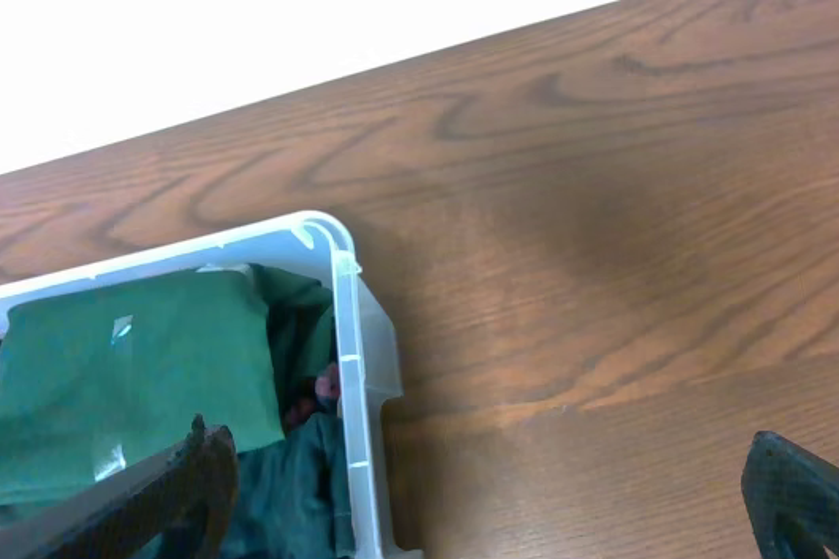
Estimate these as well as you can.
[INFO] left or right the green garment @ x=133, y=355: Left.
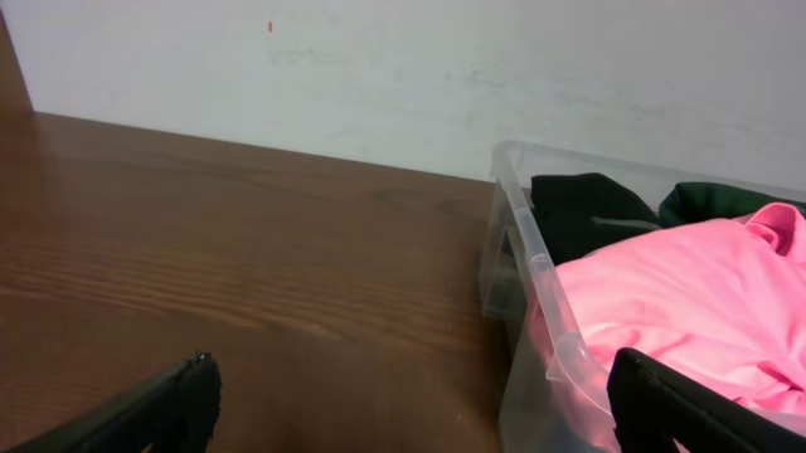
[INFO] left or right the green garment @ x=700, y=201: Right.
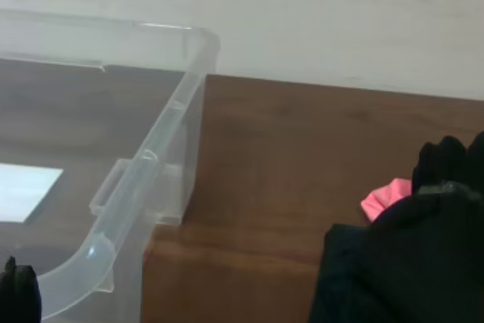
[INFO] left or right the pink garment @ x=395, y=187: Right.
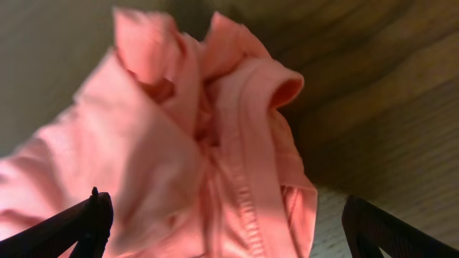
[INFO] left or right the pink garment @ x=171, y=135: Left.
